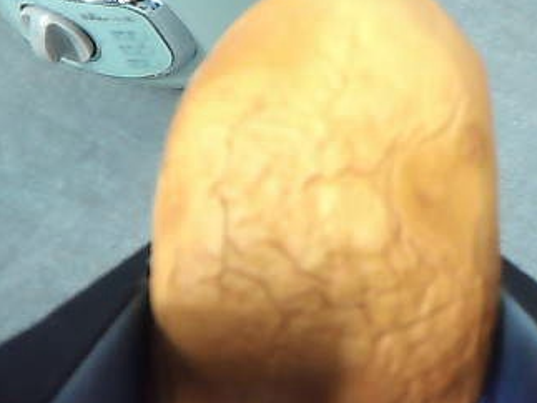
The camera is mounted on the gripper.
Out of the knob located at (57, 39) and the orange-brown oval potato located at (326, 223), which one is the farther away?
the knob
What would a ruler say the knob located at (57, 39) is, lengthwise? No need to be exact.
37 millimeters
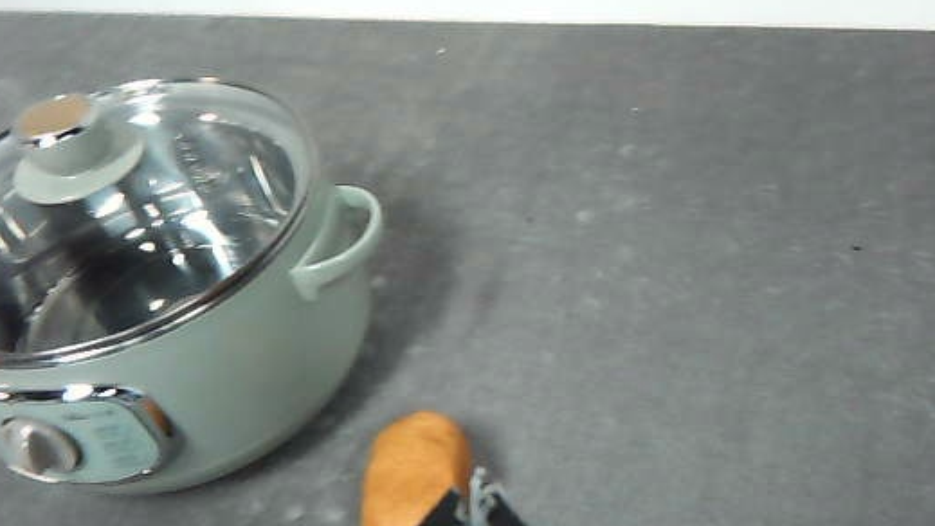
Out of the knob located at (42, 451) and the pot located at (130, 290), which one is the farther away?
the pot
